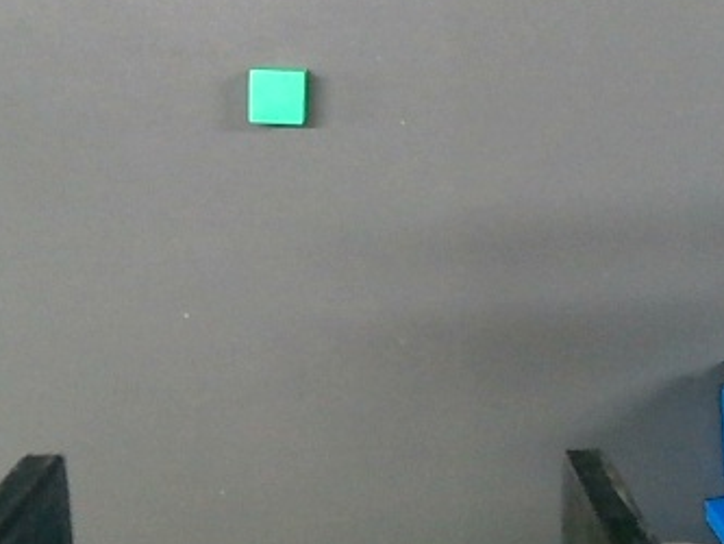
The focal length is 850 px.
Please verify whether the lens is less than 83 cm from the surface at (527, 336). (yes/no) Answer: Yes
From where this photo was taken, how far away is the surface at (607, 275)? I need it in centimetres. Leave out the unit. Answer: 61.6
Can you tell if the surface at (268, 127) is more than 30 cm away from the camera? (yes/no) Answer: Yes
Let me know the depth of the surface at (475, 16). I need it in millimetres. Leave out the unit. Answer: 563
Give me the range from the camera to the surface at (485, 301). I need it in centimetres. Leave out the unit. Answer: 62.3
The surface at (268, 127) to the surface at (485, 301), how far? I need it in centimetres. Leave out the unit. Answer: 20.2
